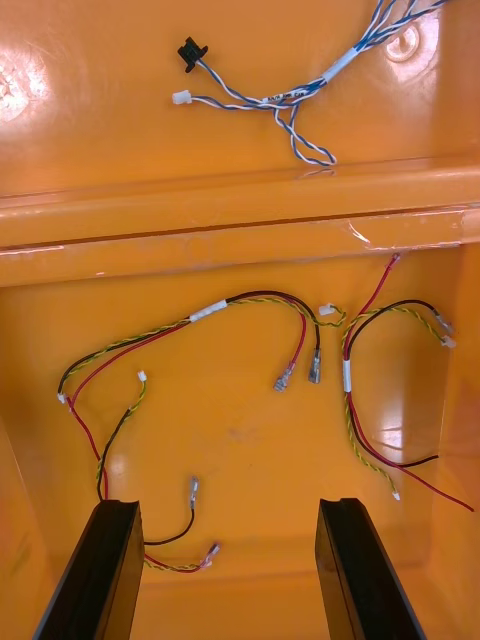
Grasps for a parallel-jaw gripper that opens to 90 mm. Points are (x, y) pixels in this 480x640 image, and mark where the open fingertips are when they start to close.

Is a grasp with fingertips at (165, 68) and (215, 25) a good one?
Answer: Yes

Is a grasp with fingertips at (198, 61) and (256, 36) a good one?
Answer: No

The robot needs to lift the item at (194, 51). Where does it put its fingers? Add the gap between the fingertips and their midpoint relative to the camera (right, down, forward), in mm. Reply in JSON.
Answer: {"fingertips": [[160, 64], [230, 46]], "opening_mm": 36, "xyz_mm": [-18, -131, 193]}

